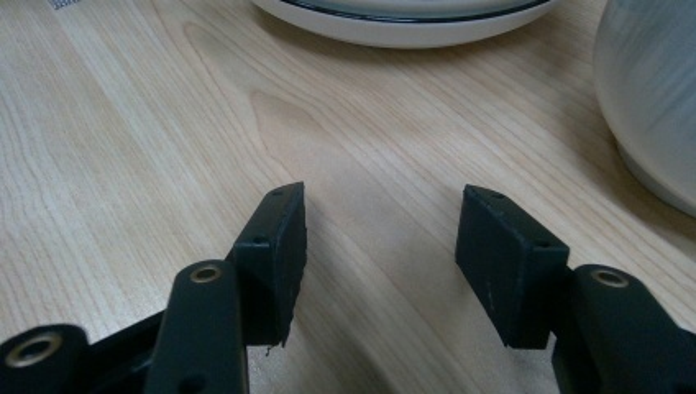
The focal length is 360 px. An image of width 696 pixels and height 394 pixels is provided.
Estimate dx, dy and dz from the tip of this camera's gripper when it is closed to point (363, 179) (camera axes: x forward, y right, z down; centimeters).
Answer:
(1.0, -0.3, -1.2)

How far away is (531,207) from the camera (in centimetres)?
11.7

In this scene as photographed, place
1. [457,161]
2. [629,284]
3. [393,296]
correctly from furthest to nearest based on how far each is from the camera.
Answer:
[457,161] > [393,296] > [629,284]

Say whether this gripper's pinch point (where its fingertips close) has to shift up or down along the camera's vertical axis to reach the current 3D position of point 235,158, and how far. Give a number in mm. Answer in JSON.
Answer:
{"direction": "up", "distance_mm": 20}

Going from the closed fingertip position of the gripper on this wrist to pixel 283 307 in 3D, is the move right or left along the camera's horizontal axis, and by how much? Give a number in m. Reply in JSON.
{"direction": "left", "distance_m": 0.022}

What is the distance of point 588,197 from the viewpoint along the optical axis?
11.9 cm

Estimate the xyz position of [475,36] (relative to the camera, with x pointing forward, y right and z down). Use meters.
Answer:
(0.128, 0.046, -0.058)

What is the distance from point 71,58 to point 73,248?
0.095 meters

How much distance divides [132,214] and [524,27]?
182mm

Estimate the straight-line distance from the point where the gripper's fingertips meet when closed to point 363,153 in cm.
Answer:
2.7

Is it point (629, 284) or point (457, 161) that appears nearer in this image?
point (629, 284)

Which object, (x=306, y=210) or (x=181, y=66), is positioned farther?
(x=181, y=66)

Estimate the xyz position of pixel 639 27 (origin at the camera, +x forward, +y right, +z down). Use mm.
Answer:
(86, 71, -41)

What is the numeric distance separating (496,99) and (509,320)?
100 millimetres

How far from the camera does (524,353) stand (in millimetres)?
94

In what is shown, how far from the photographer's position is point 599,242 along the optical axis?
111mm

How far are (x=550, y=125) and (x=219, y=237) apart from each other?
4.97 inches

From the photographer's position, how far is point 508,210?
0.078 meters

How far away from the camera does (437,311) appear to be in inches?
3.94

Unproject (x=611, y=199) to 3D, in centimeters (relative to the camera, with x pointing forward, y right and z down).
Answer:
(11.9, 8.8, 0.1)

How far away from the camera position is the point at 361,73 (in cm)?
14.9

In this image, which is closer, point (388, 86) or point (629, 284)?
point (629, 284)

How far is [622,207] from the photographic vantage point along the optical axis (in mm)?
117

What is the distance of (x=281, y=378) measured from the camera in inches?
3.58

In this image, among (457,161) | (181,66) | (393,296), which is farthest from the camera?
(181,66)

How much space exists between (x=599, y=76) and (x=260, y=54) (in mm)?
126

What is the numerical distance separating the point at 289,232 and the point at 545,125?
4.38 inches
